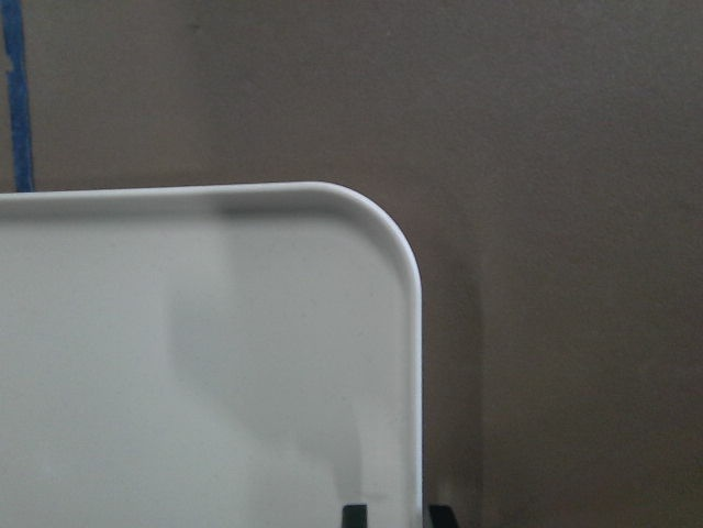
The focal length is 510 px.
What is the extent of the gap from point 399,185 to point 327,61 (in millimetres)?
48

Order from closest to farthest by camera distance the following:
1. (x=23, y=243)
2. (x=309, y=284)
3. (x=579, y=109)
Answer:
(x=579, y=109)
(x=309, y=284)
(x=23, y=243)

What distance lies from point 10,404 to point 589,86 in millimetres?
247

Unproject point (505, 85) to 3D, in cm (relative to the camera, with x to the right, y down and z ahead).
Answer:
(4.7, -5.4, 15.5)

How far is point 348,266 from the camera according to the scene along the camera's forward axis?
0.17 m

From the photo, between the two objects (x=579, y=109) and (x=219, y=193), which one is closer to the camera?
(x=579, y=109)

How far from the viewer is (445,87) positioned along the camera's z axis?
0.16 meters

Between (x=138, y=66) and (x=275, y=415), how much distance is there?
137mm

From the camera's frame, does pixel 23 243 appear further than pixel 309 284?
Yes

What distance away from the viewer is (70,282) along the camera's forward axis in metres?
0.20

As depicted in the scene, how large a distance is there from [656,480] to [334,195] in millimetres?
131

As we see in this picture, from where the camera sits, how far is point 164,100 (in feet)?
0.61

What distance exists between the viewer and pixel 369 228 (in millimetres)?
165

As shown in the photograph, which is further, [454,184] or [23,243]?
[23,243]

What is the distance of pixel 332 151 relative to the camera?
17.1cm

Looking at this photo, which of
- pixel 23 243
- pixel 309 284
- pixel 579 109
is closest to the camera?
pixel 579 109

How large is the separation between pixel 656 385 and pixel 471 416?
5.5cm

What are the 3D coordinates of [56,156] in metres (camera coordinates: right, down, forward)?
(-0.118, -0.042, 0.201)

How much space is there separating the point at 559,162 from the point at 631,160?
19mm

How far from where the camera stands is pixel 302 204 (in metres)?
0.17

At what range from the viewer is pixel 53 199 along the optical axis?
0.19 m

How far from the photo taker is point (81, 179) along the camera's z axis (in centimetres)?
19.8

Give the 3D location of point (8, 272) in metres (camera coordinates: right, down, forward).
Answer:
(-0.141, 0.004, 0.207)
